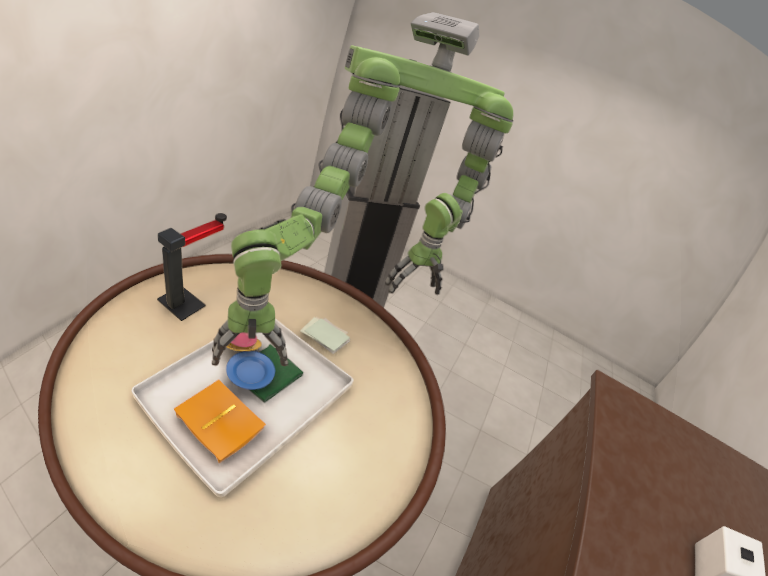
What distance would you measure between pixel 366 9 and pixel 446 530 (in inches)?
134.12

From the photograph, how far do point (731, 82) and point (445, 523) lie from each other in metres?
3.102

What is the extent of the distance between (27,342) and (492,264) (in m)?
3.185

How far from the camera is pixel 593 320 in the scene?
2.664 meters

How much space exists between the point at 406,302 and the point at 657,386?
2253 mm

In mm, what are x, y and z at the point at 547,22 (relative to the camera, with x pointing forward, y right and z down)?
(1923, 1089, -1768)

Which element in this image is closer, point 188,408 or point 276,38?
point 188,408

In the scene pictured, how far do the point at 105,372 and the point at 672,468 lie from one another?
5.240 feet

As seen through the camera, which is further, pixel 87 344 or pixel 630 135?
pixel 630 135

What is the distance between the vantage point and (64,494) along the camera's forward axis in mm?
477

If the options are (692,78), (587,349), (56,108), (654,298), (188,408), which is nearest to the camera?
(188,408)

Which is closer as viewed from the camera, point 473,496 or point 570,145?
point 473,496

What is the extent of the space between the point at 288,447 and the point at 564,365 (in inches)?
91.46

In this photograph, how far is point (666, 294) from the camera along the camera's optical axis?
228.7 centimetres

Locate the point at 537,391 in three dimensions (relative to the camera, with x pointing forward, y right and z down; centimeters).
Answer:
(222.2, 98.1, 66.1)

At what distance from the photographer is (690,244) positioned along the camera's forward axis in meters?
2.062

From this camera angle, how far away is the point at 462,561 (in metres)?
1.225

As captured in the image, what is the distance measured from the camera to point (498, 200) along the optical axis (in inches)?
104.53

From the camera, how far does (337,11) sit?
2.295 meters

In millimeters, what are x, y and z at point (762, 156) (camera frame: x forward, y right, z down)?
(1530, 2569, -893)

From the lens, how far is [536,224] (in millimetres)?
2593

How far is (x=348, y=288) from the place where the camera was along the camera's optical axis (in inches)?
50.64

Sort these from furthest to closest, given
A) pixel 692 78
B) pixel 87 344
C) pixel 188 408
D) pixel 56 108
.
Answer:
1. pixel 692 78
2. pixel 56 108
3. pixel 87 344
4. pixel 188 408
